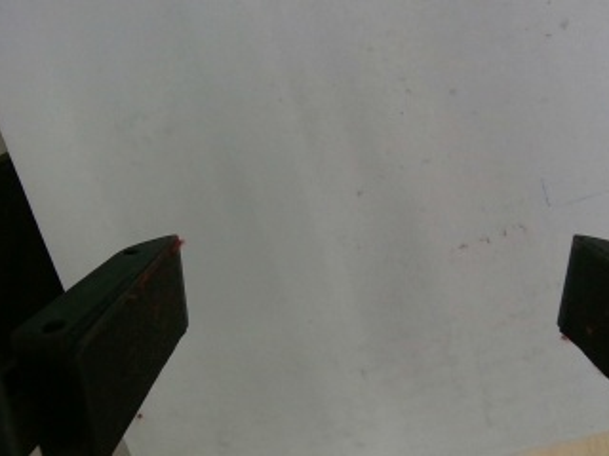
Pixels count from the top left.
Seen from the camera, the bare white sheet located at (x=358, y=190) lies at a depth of 243 millimeters.
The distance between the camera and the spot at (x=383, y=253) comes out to 245 millimeters.
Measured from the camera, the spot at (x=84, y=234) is 277 millimeters away.
